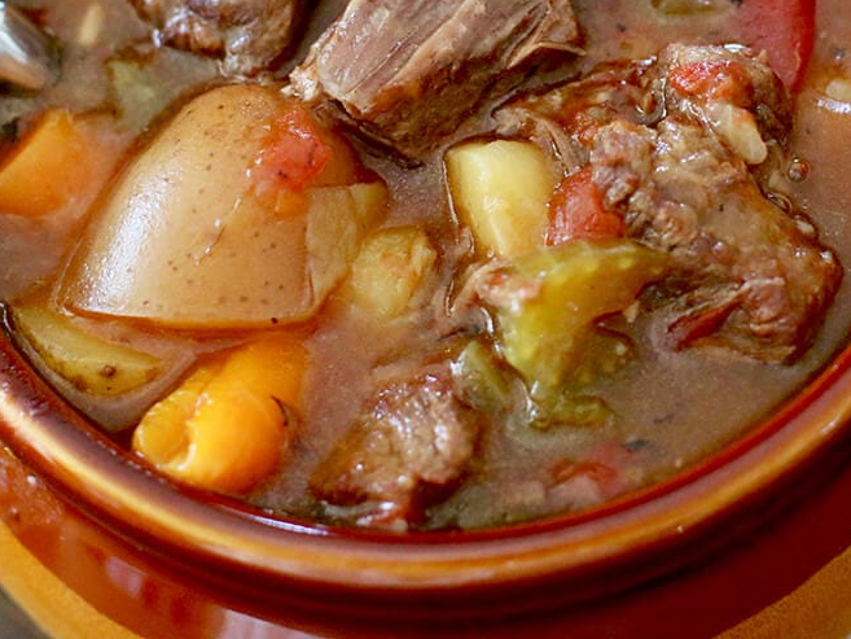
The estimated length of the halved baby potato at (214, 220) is 37 millimetres.
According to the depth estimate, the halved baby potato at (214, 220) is 248 millimetres from the camera.
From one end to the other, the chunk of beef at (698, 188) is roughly 38 millimetres.
